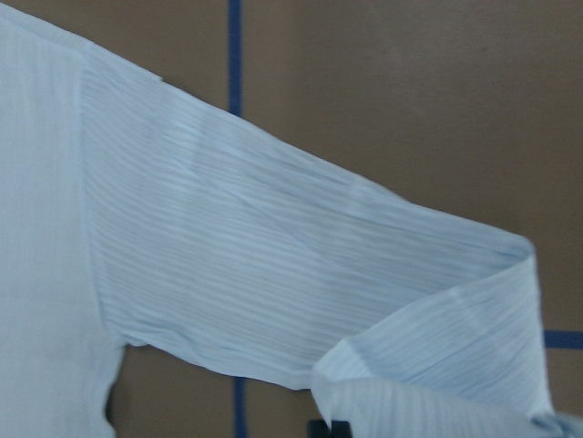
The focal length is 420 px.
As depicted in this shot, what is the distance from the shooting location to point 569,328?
0.753 feet

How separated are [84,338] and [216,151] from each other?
0.17 metres

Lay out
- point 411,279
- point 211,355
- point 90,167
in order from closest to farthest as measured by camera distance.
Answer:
point 411,279 < point 211,355 < point 90,167

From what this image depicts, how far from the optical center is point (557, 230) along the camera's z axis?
23.2cm

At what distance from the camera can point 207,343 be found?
0.29 meters

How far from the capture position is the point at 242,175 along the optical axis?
0.928 ft

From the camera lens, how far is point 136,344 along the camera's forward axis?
0.988ft

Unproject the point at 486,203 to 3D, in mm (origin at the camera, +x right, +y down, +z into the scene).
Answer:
(112, -8, 242)

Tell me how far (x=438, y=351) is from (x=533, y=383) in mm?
54

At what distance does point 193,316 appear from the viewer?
0.29m

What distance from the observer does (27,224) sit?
327 mm

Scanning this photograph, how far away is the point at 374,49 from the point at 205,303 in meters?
0.20

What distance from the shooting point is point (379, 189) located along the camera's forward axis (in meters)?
0.26

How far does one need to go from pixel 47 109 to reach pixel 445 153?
294 mm

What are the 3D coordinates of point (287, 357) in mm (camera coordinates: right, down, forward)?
(-3, 90, 272)

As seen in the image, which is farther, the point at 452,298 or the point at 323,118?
the point at 323,118

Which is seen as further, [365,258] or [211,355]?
[211,355]

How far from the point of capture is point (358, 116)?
26.3cm

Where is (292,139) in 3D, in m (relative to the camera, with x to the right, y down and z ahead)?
(0.000, -0.051, 0.274)

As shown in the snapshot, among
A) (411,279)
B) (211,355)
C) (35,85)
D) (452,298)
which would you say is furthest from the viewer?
(35,85)

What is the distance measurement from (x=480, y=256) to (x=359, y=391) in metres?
0.11

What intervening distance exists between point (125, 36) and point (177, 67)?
5.2 cm

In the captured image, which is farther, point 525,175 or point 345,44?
point 345,44
